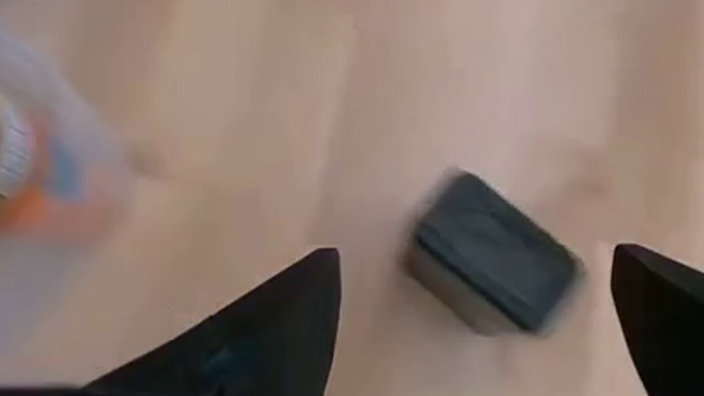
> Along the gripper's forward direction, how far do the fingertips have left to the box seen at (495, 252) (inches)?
About 3 inches.
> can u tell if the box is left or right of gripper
Right.
